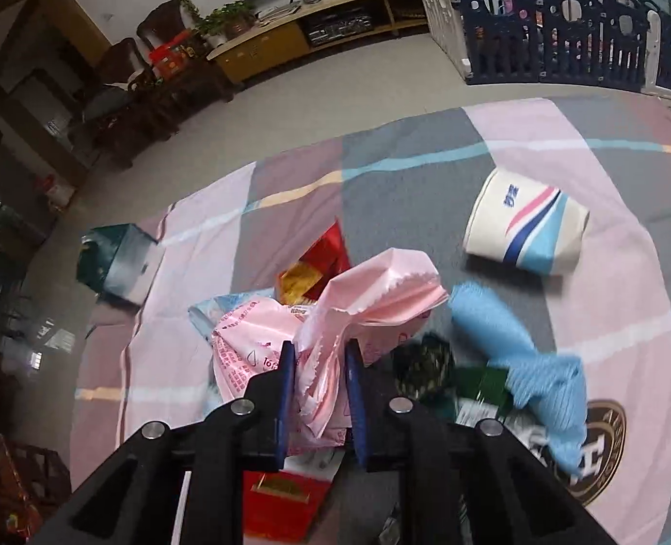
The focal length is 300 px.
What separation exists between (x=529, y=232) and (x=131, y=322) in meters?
0.429

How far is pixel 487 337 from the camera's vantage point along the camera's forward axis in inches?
5.99

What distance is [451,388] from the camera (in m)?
0.143

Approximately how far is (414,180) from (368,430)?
0.242 meters

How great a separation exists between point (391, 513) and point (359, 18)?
2.181 meters

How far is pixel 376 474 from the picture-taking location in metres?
0.163

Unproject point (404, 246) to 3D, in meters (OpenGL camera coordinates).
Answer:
(0.056, 0.021, -0.237)

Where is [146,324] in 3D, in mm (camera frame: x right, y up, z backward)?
(-225, -62, -301)

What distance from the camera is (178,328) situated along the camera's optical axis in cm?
28.0

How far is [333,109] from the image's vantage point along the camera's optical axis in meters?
1.277

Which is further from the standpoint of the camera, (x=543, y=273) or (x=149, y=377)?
(x=149, y=377)

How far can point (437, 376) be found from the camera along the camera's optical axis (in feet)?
0.474

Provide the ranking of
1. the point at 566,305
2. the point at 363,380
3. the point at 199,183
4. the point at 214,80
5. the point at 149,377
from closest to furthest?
the point at 363,380 < the point at 566,305 < the point at 149,377 < the point at 199,183 < the point at 214,80

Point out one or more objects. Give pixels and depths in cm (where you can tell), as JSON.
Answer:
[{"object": "paper cup", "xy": [526, 230], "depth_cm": 17.1}, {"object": "green bag", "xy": [116, 264], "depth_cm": 28.7}, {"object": "pink plastic bag", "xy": [327, 342], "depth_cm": 12.2}, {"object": "green wrapper", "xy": [429, 361], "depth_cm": 15.0}, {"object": "red box", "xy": [286, 499]}, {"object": "blue face mask", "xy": [520, 347], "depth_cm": 14.0}]

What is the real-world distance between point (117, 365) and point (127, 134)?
288.1cm

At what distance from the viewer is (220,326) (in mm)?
153

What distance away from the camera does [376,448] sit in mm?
65

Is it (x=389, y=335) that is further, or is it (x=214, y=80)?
(x=214, y=80)
